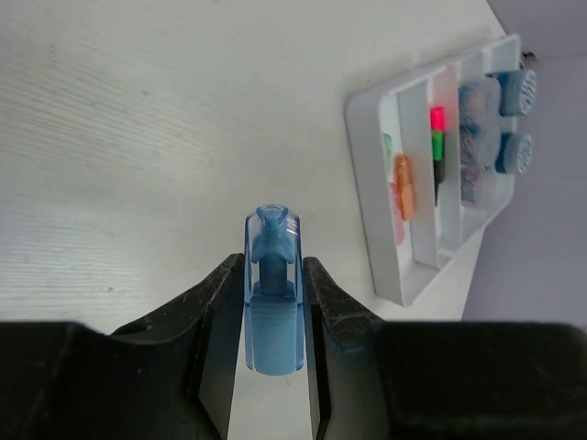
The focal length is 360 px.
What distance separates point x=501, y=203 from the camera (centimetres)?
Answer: Around 61.3 centimetres.
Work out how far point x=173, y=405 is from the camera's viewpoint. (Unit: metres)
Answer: Around 0.062 metres.
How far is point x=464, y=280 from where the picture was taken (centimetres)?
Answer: Around 67.9 centimetres.
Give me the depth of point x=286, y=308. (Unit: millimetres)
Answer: Around 147 millimetres.
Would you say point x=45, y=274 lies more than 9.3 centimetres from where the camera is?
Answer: Yep.
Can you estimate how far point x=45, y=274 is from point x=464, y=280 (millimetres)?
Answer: Around 673 millimetres.
